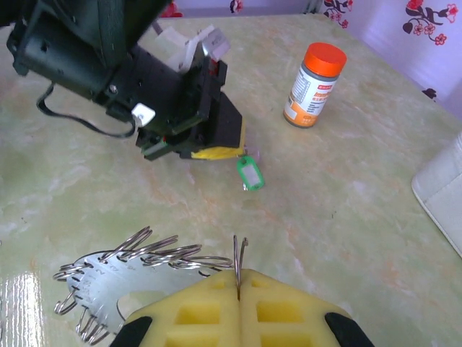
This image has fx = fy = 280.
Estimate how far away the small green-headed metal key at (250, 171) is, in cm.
32.4
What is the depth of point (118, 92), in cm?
19.8
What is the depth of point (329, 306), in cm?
6.7
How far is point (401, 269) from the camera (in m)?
0.305
